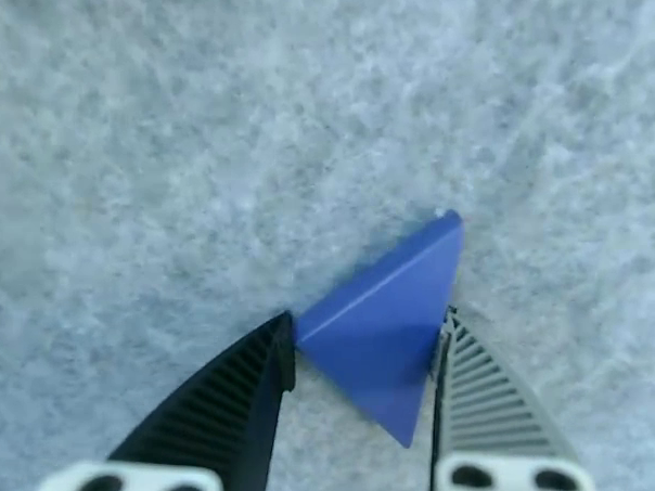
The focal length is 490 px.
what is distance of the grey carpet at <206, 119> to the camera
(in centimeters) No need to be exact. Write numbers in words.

Nine centimetres

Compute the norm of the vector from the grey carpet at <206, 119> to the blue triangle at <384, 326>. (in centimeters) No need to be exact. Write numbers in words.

Six centimetres

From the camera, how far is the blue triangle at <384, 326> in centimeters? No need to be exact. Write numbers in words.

Eleven centimetres

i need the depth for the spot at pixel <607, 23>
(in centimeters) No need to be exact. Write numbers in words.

Nine centimetres

